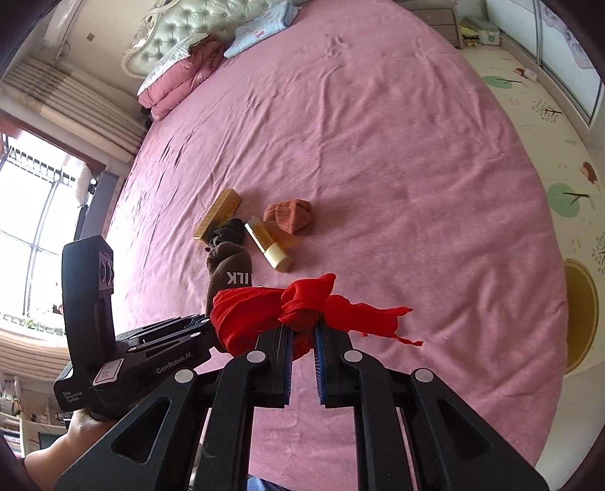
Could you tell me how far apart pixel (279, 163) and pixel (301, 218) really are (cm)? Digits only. 17.0
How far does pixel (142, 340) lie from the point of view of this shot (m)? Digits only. 0.146
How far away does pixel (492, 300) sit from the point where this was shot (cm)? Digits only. 20.1
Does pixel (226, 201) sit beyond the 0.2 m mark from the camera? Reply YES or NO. YES
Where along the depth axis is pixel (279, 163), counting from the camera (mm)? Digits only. 438
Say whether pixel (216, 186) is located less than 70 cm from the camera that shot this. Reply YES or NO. YES
